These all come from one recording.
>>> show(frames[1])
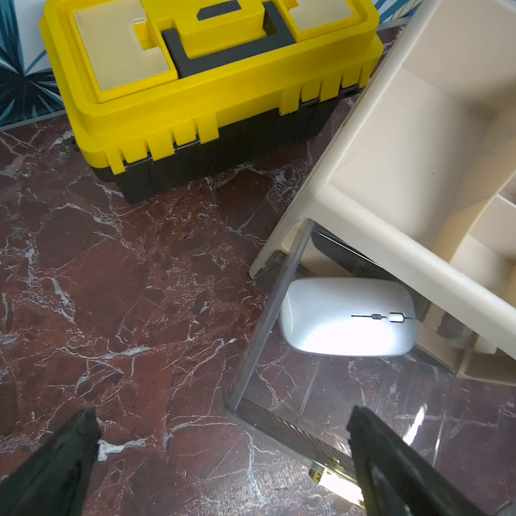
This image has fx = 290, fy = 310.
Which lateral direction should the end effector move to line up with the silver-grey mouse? right
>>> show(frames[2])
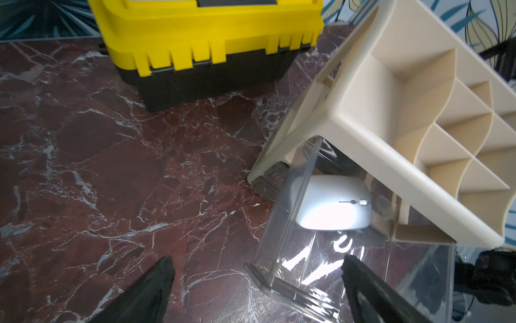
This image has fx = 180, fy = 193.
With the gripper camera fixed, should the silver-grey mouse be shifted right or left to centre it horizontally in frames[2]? left
